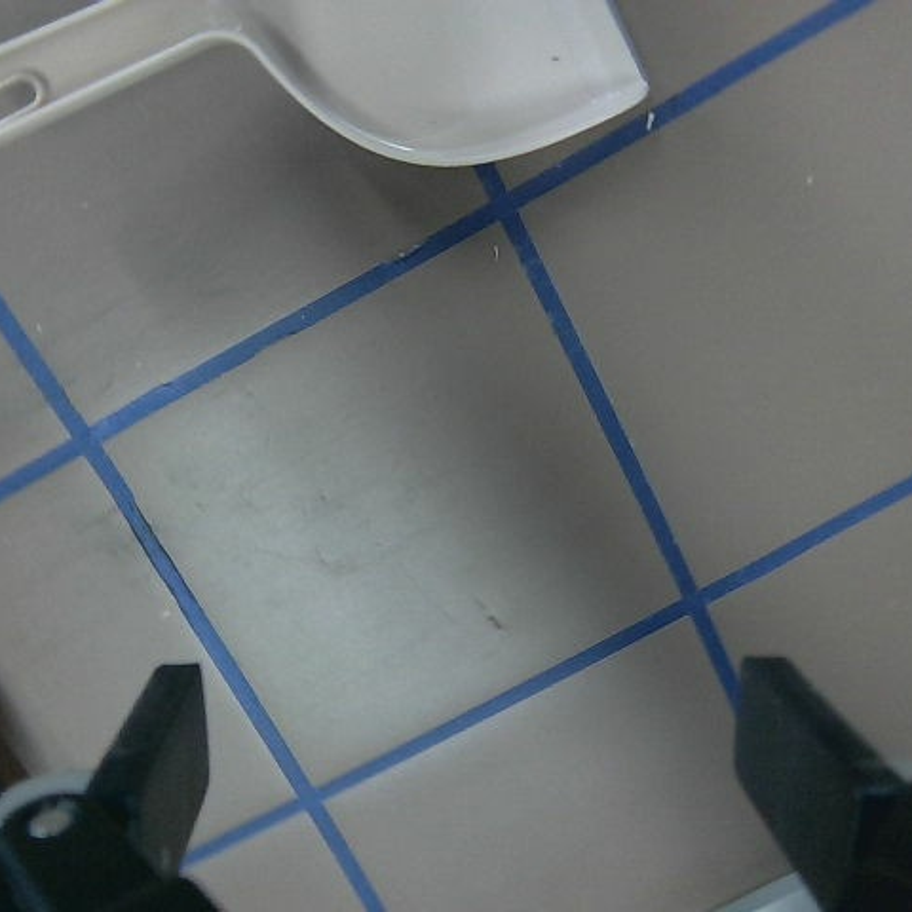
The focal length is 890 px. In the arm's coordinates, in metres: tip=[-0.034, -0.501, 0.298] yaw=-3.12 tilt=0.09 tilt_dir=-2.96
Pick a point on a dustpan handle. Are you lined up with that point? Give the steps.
Dustpan handle: at (0, 94)
Going straight down, the gripper lands at: (391, 417)
Offset right in the image: about -0.177 m
Offset up in the image: about 0.157 m
Image right, in the arm's axes = (cos(yaw), sin(yaw)) = (cos(-3.12), sin(-3.12)) = (-1.000, -0.022)
Image up, in the arm's axes = (-sin(yaw), cos(yaw)) = (0.022, -1.000)
Move = offset right * image right + offset up * image up = -0.177 * (-1.000, -0.022) + 0.157 * (0.022, -1.000) = (0.180, -0.153) m
New position = tip + move = (-0.034, -0.501) + (0.180, -0.153) = (0.146, -0.654) m
Length of the move = sqrt(0.180^2 + (-0.153)^2) = 0.236 m
Lined up (within 0.02 m)? 0.236 >= 0.02, so no
